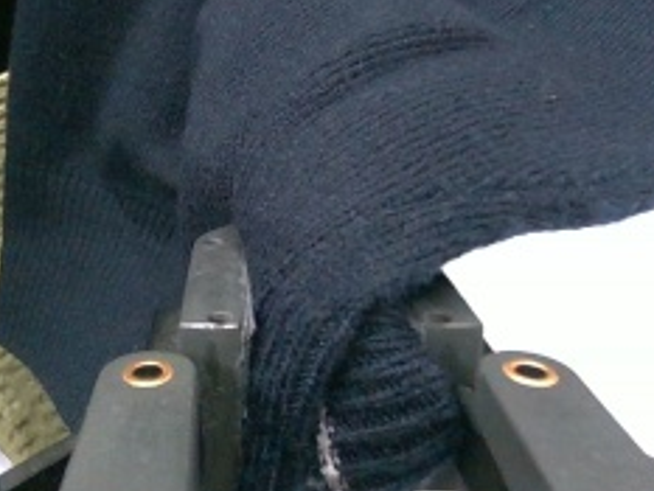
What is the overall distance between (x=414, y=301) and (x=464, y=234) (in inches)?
0.45

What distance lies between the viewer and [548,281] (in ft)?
1.187

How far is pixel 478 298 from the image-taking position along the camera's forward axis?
359 mm

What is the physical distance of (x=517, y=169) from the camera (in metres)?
0.088

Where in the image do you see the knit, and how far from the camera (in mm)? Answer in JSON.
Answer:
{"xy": [360, 374], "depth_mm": 77}

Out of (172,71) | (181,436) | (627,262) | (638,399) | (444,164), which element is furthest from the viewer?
(627,262)

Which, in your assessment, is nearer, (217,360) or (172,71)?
(217,360)

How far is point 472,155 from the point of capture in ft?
0.289

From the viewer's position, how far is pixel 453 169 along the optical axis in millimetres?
87

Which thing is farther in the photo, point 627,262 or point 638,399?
point 627,262

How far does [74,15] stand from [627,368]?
0.288 meters

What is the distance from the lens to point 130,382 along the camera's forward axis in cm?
6.6

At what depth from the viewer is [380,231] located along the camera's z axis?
84 millimetres

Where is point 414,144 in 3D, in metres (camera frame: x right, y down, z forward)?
(0.012, -0.014, 0.089)

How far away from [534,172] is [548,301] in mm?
282

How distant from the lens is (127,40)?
0.532 feet

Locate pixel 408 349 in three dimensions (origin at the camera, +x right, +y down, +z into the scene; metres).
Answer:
(0.010, 0.013, 0.078)
